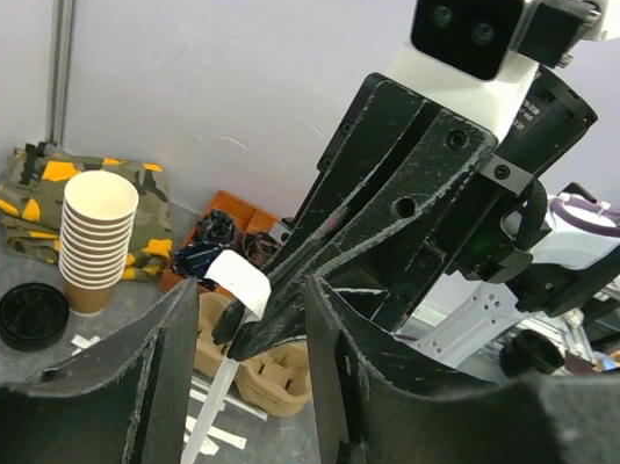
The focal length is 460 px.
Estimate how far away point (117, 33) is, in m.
0.804
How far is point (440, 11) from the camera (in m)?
0.177
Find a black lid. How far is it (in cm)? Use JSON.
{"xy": [33, 311], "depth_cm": 63.5}
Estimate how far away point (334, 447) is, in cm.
9.0
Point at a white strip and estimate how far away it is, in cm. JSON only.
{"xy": [237, 441], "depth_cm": 64.0}
